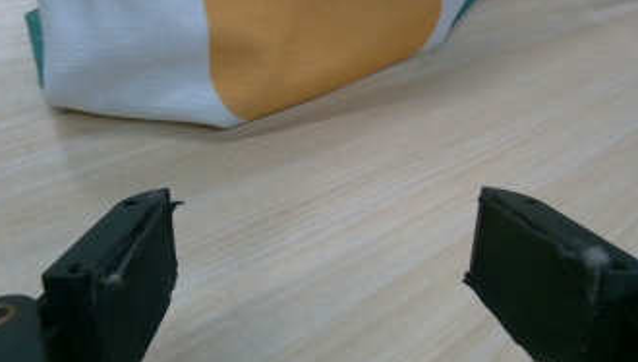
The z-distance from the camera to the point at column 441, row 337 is 0.15 metres.
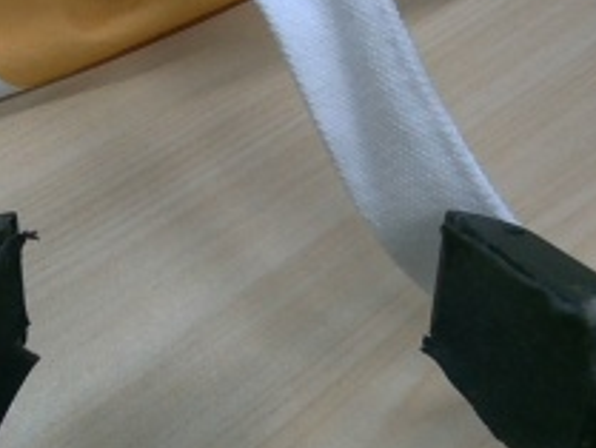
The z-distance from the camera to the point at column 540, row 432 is 0.08 metres.
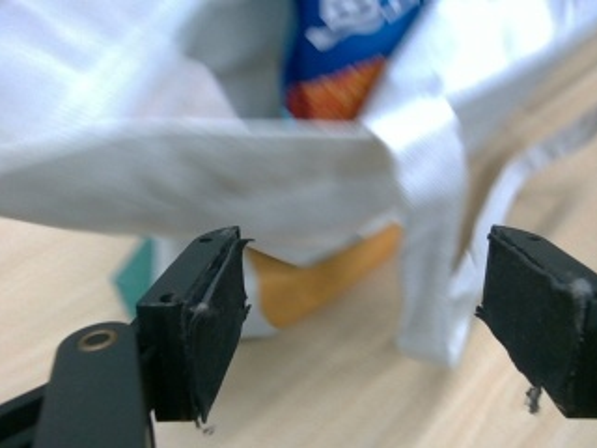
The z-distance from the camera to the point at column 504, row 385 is 0.23 metres.
